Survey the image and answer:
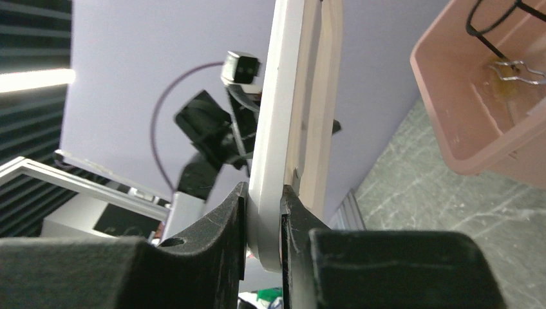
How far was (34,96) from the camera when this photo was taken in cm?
275.9

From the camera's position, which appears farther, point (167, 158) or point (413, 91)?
point (167, 158)

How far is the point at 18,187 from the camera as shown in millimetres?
2885

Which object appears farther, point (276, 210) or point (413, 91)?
point (413, 91)

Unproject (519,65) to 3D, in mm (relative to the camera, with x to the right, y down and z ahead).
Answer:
(368, -132, 420)

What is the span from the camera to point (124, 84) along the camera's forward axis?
0.753 m

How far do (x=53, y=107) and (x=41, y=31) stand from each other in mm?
771

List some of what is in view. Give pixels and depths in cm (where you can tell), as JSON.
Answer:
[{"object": "pink bin", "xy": [463, 129], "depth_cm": 35.0}, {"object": "black wire ring stand", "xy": [496, 26]}]

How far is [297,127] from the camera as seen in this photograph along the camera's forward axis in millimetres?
146

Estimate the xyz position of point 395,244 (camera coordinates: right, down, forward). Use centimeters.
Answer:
(1.4, 1.1, 3.4)

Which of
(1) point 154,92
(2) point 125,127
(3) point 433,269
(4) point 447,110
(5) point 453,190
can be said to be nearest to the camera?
(3) point 433,269

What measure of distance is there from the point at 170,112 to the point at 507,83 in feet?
2.427

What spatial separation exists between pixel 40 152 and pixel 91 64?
3099 mm

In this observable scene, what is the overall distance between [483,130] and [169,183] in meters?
0.807

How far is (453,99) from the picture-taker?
397mm

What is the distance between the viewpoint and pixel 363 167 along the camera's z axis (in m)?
0.792

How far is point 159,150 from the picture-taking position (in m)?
0.834

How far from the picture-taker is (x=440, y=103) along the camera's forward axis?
1.224 feet
